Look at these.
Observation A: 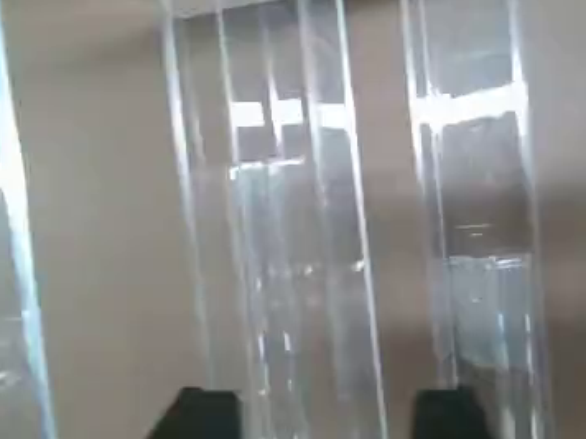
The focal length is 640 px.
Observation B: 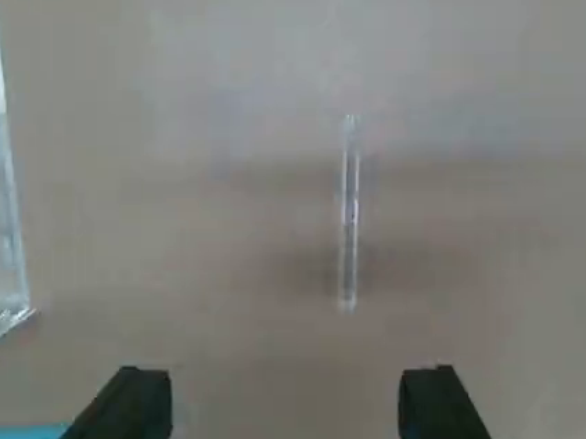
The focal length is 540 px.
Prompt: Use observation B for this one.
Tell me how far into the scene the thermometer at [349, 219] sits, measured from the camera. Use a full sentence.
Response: The camera sees the thermometer at [349, 219] at a depth of 480 millimeters.

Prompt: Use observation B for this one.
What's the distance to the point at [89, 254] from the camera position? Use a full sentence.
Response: The camera's distance to the point at [89, 254] comes out to 502 millimeters.

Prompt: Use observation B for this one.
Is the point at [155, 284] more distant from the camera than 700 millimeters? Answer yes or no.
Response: No.

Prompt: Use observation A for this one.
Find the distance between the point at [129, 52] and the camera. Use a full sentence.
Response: The range from the camera to the point at [129, 52] is 319 millimeters.

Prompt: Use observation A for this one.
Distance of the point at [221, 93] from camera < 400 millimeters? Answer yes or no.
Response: Yes.

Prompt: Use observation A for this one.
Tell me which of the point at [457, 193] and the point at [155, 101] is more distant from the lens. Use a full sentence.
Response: Comparing the point at [457, 193] with the point at [155, 101], the object at greater depth is the point at [155, 101].

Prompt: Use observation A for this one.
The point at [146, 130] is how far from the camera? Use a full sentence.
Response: The point at [146, 130] appears at a camera distance of 320 millimeters.

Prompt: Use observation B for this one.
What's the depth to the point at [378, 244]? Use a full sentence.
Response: The point at [378, 244] has a depth from the camera of 483 millimeters.

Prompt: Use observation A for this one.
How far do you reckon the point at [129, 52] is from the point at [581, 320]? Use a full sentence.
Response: The direct distance between the point at [129, 52] and the point at [581, 320] works out to 243 millimeters.

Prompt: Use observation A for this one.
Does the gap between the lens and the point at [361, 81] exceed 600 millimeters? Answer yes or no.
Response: No.

